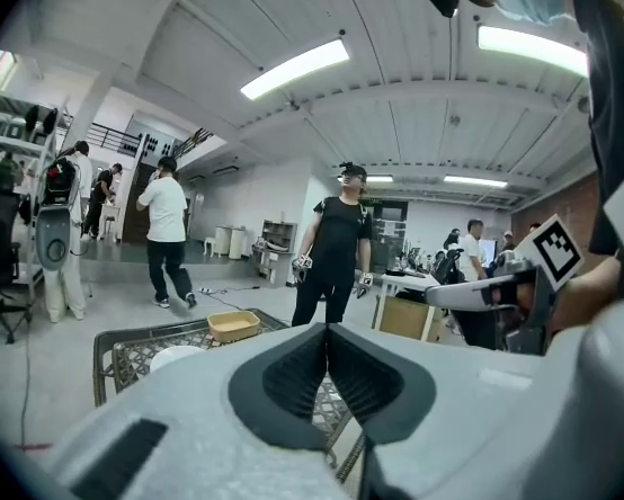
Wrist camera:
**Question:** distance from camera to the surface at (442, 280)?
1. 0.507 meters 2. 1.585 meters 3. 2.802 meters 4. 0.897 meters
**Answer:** 2

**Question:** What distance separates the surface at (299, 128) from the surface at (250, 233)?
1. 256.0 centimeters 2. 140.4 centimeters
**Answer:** 1

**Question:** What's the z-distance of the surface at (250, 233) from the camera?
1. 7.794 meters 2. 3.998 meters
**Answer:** 2

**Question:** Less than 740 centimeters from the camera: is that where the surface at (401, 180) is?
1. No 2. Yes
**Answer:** 2

